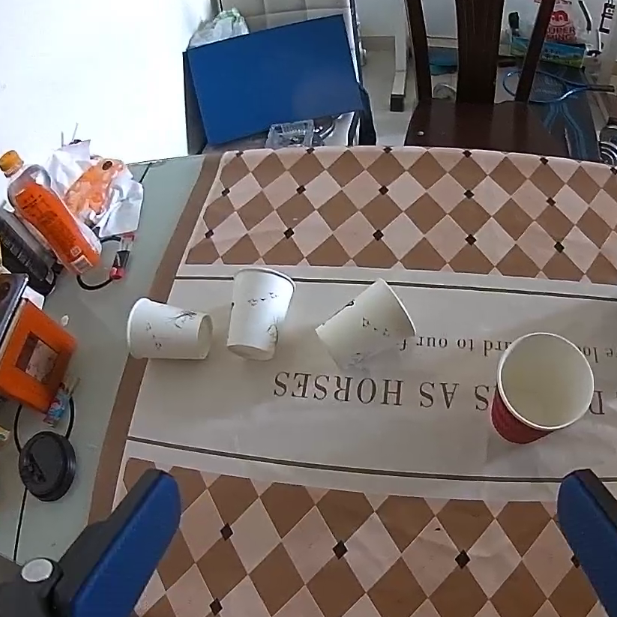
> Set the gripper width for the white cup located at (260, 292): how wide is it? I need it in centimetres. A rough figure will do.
6 centimeters
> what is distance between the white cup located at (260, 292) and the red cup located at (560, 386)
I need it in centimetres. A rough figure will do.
33 centimeters
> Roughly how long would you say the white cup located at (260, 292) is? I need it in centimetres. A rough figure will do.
10 centimeters
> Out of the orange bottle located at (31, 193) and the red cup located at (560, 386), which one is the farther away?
The orange bottle
